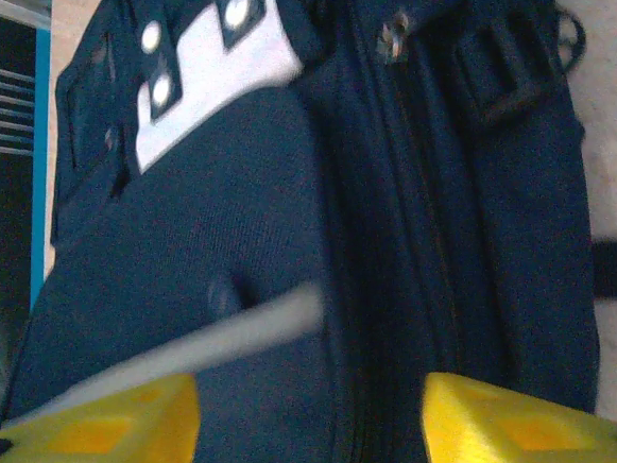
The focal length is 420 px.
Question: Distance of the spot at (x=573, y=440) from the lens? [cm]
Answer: 6.4 centimetres

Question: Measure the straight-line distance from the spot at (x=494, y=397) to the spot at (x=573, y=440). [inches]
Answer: 0.5 inches

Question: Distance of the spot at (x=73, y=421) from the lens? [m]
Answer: 0.070 metres

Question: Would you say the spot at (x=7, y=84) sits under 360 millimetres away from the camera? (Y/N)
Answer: N

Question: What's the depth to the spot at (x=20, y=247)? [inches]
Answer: 24.7 inches

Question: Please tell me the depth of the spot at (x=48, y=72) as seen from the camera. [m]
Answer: 0.612 metres

